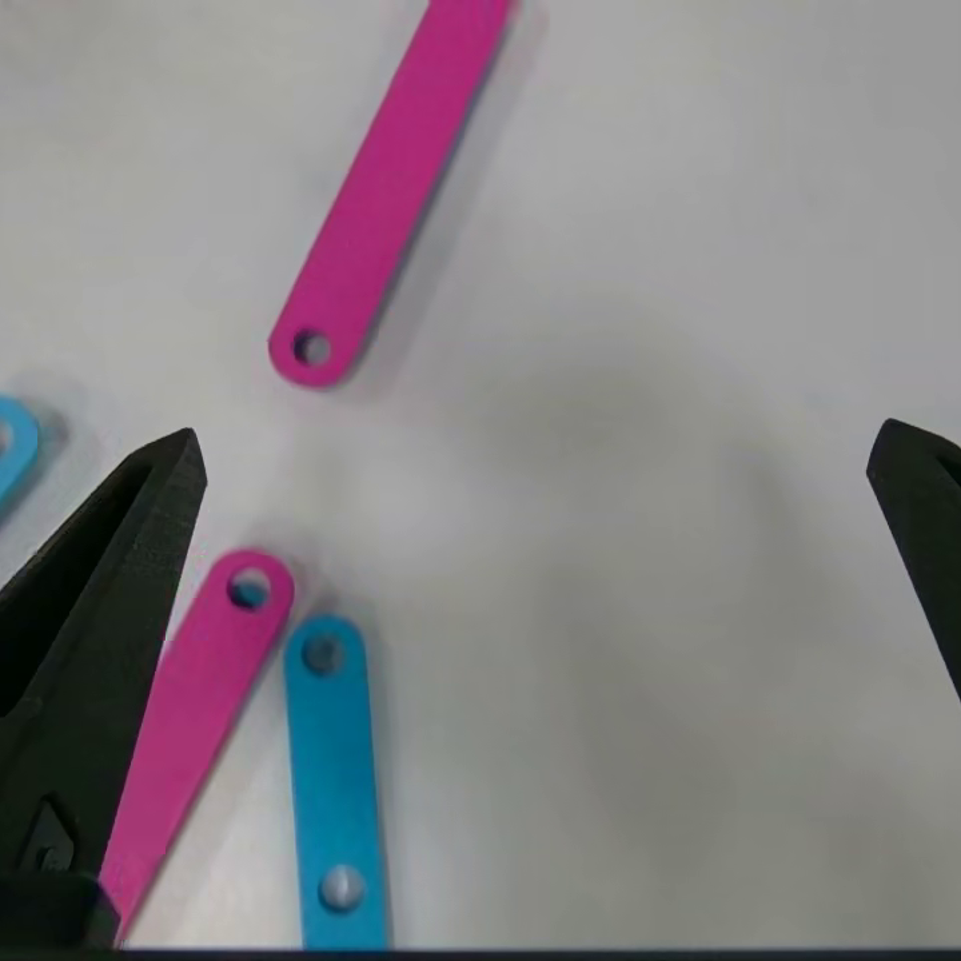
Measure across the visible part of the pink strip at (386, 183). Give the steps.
True span ~ 2.0 cm
Edge pixels: (351, 167), (426, 202)
Span in pixels = sqrt((426 - 351)**2 + (202 - 167)**2) = 83 px
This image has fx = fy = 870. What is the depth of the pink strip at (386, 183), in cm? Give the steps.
Distance = focal length * true span / span in pixels = 870 * 2.0 / 83 = 21.0 cm
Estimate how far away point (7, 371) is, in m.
0.204
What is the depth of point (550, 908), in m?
0.199
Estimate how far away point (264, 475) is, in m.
0.208
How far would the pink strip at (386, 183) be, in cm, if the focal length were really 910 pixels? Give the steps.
Distance = focal length * true span / span in pixels = 910 * 2.0 / 83 = 21.9 cm
